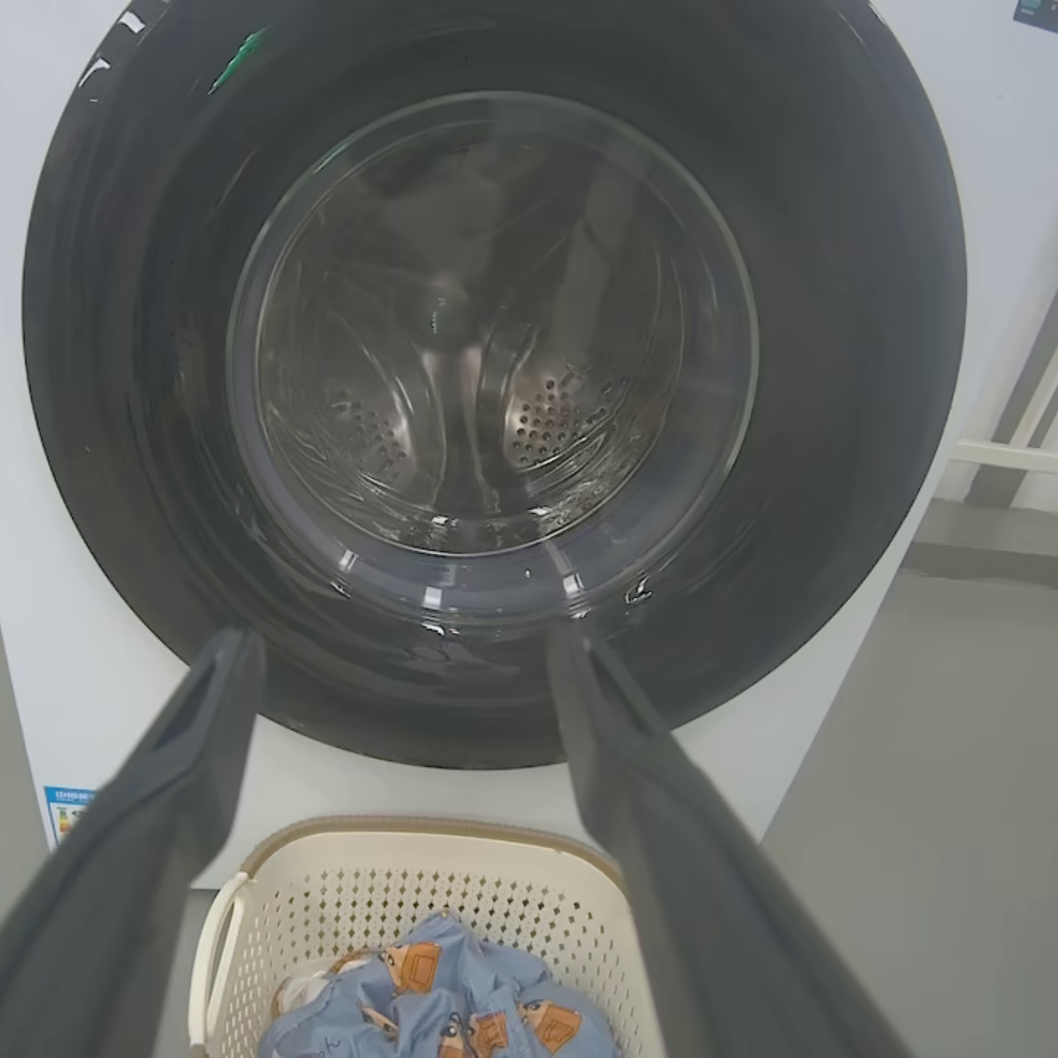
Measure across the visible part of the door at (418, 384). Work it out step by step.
True size ≈ 46.4 cm
Opposite edges: (28, 384), (954, 384)
Size in pixels = 954 - 28 = 926 px
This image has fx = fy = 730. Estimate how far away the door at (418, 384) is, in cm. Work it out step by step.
Distance from the camera = focal length * true size / size in pixels = 730 * 46.4 / 926 = 36.6 cm
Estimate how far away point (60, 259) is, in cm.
33.8
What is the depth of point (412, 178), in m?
0.374
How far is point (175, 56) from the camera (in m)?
0.302
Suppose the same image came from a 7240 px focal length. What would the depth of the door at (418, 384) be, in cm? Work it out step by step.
Distance from the camera = focal length * true size / size in pixels = 7240 * 46.4 / 926 = 362.8 cm
